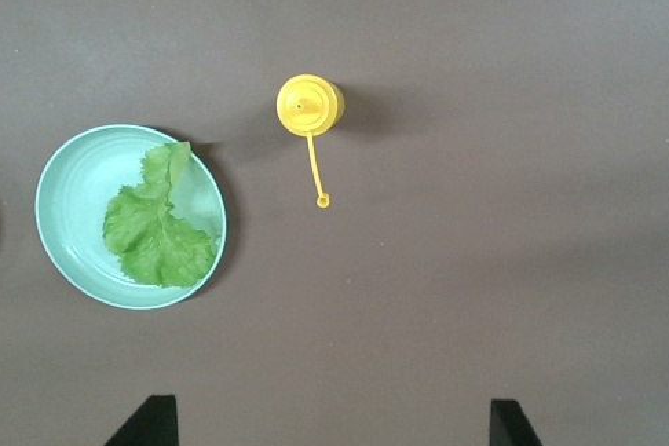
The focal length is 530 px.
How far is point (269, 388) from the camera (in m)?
0.62
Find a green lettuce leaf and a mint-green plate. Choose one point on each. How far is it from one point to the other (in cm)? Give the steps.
Green lettuce leaf: at (160, 249), depth ≈ 56.7 cm
Mint-green plate: at (99, 160), depth ≈ 55.6 cm
Gap in the image plane ≈ 11.2 cm
Depth gap = 56.7 − 55.6 = 1.1 cm
Total distance = √(gap in the image plane² + depth gap²) = √(11.2² + 1.1²) = 11.3 cm
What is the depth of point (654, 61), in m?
0.54
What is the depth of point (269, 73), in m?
0.54
